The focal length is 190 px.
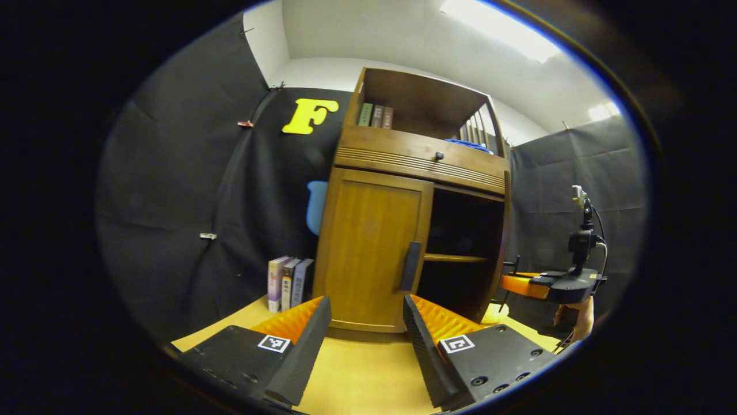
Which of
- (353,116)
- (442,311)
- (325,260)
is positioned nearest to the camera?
(442,311)

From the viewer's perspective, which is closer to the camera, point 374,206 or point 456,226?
point 374,206

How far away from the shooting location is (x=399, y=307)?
0.457 metres

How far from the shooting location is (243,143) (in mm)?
806

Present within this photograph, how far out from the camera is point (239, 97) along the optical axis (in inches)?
25.89

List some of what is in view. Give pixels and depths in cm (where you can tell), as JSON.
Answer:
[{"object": "shelf", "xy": [455, 259], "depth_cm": 48.3}, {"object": "bench", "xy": [357, 374]}]

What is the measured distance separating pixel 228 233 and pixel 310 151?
66.1 centimetres

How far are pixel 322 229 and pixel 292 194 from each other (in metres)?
0.524

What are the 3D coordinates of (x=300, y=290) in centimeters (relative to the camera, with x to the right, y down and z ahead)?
(-23.1, 32.2, 57.4)

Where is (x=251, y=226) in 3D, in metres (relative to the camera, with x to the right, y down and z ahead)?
(-0.598, 0.092, 0.831)

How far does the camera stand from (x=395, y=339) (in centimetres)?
47.5

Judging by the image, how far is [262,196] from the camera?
84.0 cm

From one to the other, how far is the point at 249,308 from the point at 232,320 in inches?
5.26

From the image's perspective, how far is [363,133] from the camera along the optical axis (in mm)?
497

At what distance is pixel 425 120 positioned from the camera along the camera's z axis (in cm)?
90.3

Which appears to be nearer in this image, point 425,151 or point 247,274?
point 425,151

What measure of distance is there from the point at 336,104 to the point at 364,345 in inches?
53.39

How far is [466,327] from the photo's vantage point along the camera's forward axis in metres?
0.081
